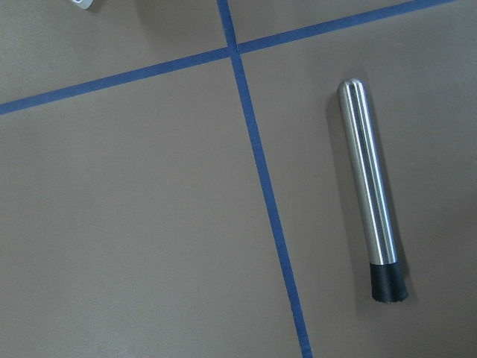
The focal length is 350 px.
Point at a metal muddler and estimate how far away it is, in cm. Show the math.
Location: (388, 285)
Opposite edges: (345, 80), (391, 301)
Size in the image = sqrt((391 - 345)^2 + (301 - 80)^2) = 226 px
Real size ≈ 21.1 cm
Depth = focal length * real size / size in the image = 350 * 21.1 / 226 = 32.7 cm
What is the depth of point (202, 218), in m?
0.342
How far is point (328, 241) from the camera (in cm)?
34.2
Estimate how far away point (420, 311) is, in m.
0.345
